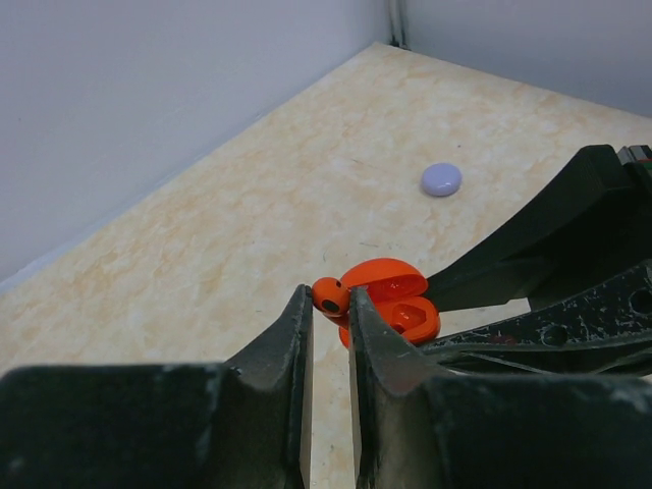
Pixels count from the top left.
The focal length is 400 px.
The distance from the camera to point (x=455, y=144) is 0.561 m.
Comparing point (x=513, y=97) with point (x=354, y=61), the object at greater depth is point (x=354, y=61).
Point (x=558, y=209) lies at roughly 0.152 m from the camera.
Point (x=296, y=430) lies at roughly 0.073 m from the camera.
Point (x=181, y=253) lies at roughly 0.560 m from the camera.
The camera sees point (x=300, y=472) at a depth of 0.076 m.
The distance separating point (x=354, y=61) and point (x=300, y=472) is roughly 0.813 m.
